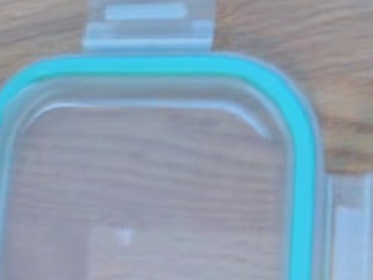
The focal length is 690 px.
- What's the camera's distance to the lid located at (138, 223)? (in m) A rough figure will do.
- 0.24 m
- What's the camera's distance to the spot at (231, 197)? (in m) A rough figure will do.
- 0.23 m
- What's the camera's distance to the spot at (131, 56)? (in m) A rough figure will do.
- 0.25 m
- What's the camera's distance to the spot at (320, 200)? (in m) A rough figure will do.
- 0.22 m
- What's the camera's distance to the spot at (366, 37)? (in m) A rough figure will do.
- 0.23 m
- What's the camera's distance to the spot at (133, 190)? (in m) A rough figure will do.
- 0.24 m
